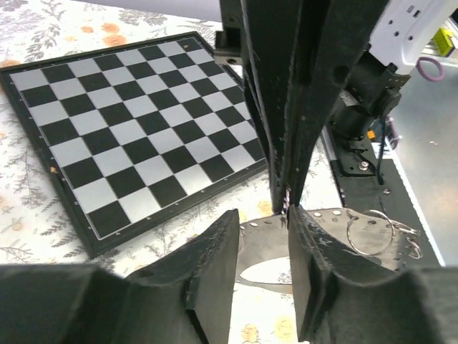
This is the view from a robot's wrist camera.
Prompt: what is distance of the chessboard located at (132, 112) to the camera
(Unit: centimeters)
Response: 42.8 centimeters

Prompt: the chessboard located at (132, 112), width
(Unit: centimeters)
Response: 31.3 centimeters

